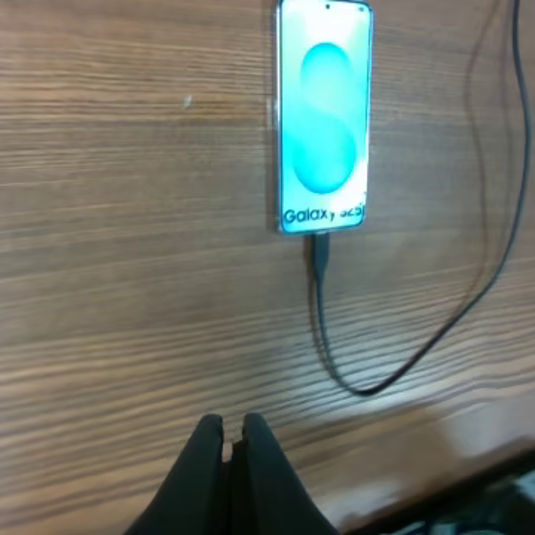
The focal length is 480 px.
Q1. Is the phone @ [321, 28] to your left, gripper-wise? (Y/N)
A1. N.

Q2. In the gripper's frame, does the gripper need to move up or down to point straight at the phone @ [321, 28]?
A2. Up.

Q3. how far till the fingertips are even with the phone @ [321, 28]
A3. 0.259 m.

